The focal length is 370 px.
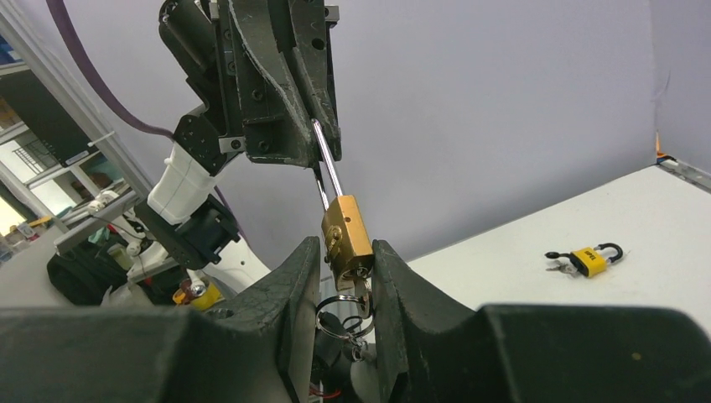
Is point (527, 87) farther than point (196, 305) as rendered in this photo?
No

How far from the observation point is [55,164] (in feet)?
7.919

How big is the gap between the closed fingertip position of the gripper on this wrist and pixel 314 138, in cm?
4.9

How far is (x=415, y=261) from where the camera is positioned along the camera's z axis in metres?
0.849

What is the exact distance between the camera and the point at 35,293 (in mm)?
2085

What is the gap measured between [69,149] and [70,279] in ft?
5.845

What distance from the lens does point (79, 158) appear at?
84.1 centimetres

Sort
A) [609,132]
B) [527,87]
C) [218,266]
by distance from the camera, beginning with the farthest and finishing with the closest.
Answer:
[609,132] > [527,87] > [218,266]

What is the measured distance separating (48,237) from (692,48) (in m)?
3.090

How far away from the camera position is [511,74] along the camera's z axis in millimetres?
706

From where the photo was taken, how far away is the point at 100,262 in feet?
7.096

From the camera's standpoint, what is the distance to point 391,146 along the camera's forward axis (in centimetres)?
76.4

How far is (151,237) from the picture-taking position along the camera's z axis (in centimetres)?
141.5

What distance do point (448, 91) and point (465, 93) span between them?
1.38 inches

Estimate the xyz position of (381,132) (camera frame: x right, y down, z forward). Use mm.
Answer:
(58, -140, 748)

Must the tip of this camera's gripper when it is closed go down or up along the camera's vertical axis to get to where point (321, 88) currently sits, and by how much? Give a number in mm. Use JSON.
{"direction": "up", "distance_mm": 74}

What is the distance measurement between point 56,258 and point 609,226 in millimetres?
2846

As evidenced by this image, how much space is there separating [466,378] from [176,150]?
407mm

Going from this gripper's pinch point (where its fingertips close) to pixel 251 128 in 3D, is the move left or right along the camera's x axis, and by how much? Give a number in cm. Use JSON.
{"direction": "left", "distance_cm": 5.7}

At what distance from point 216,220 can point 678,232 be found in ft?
2.517

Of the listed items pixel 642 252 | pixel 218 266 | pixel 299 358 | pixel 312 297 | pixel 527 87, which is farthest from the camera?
pixel 527 87

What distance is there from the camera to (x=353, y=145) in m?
0.758

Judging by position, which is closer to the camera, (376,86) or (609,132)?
(376,86)

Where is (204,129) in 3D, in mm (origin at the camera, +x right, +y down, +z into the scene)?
(-135, -65, 331)

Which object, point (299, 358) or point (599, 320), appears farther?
point (299, 358)

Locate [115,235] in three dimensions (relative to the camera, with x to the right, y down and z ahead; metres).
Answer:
(-1.393, 0.203, 2.115)

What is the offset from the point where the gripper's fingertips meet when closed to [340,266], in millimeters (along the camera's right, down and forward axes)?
(-1, 6, -15)
